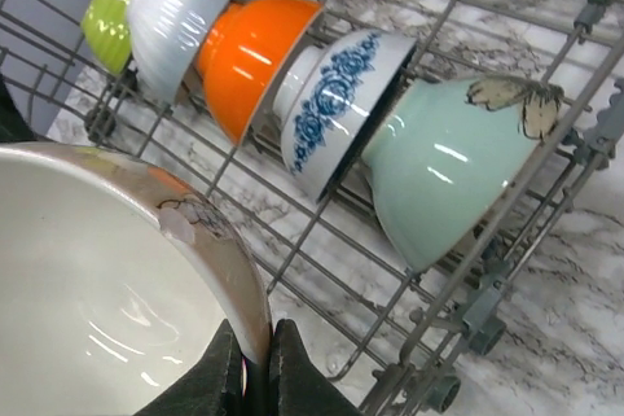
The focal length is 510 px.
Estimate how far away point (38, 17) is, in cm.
62.5
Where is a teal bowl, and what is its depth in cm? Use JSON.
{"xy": [444, 156], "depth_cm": 23.6}
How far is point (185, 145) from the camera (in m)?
0.53
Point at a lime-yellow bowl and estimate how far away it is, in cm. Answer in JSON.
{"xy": [105, 27], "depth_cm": 46.0}
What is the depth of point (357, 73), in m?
0.28
